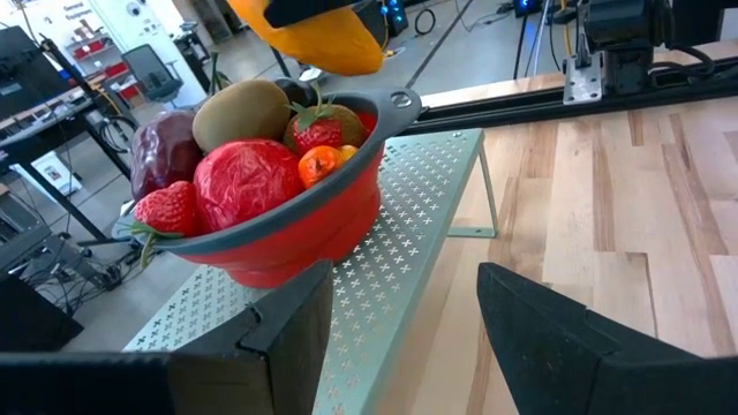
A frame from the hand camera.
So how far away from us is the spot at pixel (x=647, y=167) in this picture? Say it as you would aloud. forty-two centimetres
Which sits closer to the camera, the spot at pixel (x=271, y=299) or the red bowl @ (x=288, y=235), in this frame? the spot at pixel (x=271, y=299)
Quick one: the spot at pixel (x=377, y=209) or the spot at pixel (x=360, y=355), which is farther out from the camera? the spot at pixel (x=377, y=209)
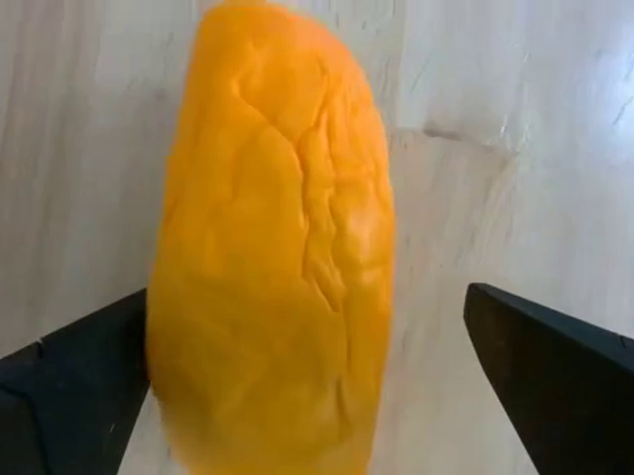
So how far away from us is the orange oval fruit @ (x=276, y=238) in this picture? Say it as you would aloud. eight centimetres
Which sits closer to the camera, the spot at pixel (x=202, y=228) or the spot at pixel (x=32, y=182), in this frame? the spot at pixel (x=202, y=228)
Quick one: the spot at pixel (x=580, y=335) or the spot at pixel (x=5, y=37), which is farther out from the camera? the spot at pixel (x=5, y=37)
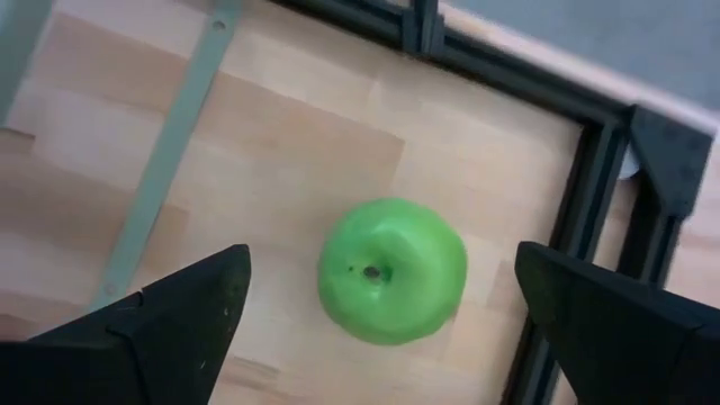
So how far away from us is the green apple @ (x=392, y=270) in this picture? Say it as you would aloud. seventeen centimetres
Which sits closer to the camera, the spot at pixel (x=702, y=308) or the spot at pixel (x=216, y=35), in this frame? the spot at pixel (x=702, y=308)
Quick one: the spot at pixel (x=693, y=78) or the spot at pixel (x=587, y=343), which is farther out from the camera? the spot at pixel (x=693, y=78)
